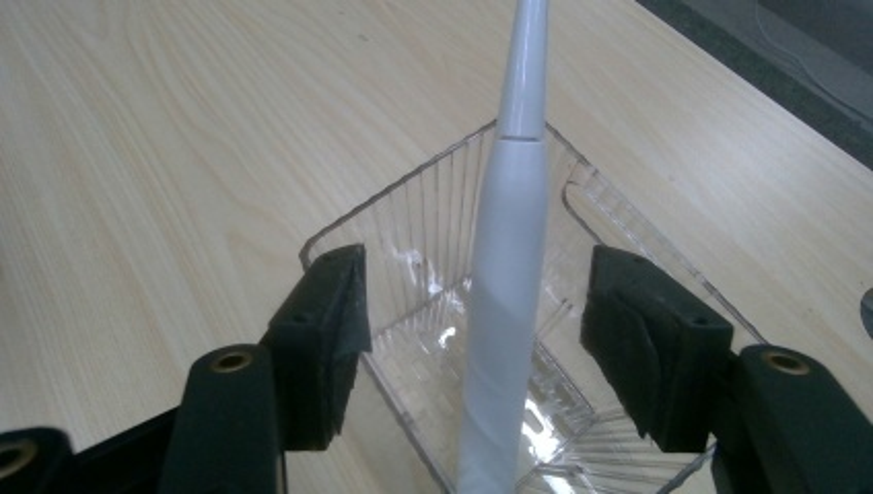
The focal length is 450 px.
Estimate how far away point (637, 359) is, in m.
0.08
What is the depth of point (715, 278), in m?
0.25
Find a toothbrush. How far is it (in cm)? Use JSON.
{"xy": [513, 196], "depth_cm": 14.0}
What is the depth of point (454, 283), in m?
0.24
